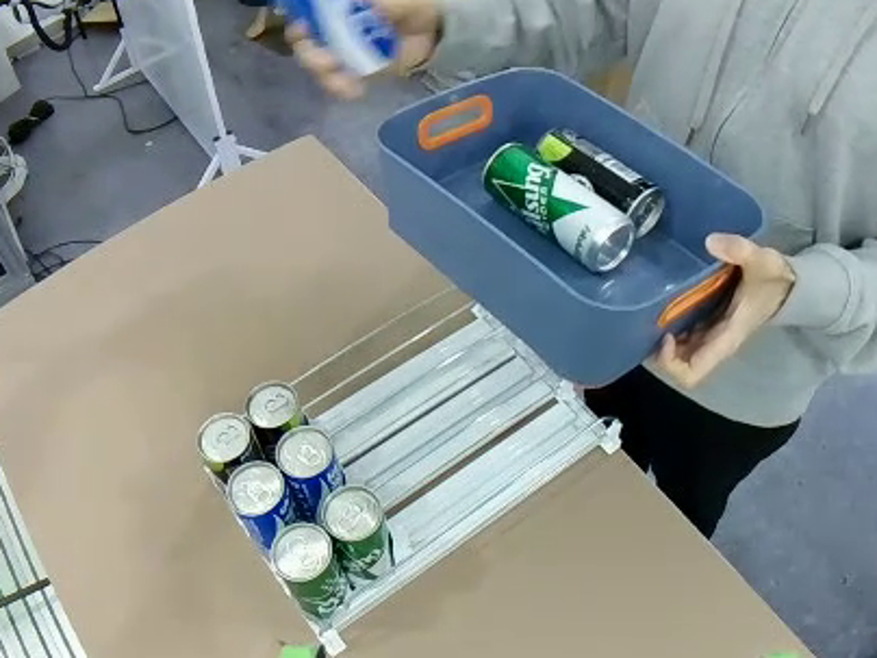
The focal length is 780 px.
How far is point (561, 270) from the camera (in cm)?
61.1
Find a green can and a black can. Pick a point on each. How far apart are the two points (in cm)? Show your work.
Green can: pixel (563, 209), depth ≈ 59.4 cm
Black can: pixel (593, 166), depth ≈ 61.1 cm
Gap in the image plane ≈ 5.1 cm
Depth gap = 61.1 − 59.4 = 1.7 cm
Total distance = √(gap in the image plane² + depth gap²) = √(5.1² + 1.7²) = 5.4 cm
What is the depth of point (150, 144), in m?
2.281
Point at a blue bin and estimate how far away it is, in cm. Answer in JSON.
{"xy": [593, 324], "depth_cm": 51.2}
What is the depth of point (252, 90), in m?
2.403
